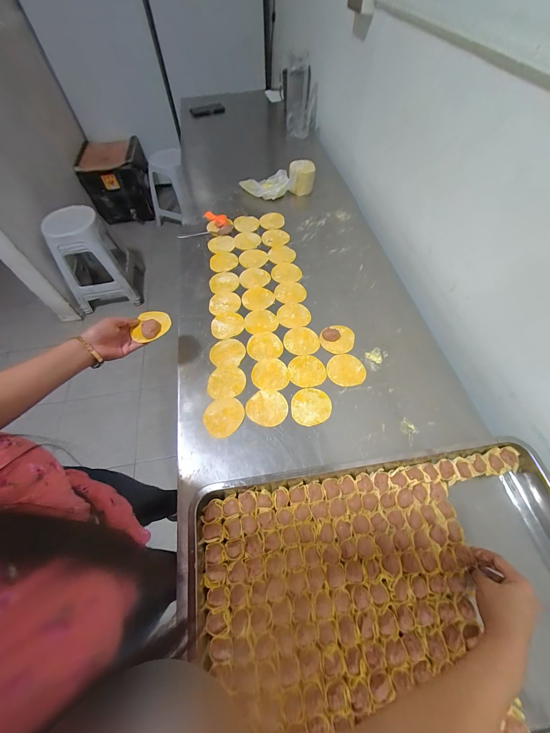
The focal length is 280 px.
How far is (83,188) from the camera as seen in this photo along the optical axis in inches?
79.64

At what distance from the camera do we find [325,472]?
0.471m

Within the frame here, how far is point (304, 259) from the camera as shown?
83.7cm

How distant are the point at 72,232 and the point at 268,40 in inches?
57.71

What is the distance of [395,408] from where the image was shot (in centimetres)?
58.2

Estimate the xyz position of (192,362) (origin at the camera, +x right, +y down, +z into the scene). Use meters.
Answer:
(-0.191, -0.010, 0.650)

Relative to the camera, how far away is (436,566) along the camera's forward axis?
41.6 cm

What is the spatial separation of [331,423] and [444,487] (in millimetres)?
214

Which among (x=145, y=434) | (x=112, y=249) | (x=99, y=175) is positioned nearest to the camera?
(x=145, y=434)

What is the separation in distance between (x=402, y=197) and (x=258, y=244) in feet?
1.379

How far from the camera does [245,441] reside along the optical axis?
0.551 m

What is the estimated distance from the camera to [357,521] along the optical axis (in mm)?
451

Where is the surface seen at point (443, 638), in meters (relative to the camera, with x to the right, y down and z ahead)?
(0.226, 0.363, 0.376)

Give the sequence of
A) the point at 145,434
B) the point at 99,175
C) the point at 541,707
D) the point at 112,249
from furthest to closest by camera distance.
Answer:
1. the point at 99,175
2. the point at 112,249
3. the point at 145,434
4. the point at 541,707

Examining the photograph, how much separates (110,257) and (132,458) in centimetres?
107.9

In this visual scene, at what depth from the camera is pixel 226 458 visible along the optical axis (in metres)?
0.538

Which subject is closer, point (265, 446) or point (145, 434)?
point (265, 446)

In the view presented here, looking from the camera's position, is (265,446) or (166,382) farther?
(166,382)

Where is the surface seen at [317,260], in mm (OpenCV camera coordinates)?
(125, -314, 835)

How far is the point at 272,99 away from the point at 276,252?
114.3cm

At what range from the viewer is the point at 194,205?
1.026m

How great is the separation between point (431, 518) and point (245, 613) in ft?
1.034

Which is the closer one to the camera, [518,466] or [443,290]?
[518,466]
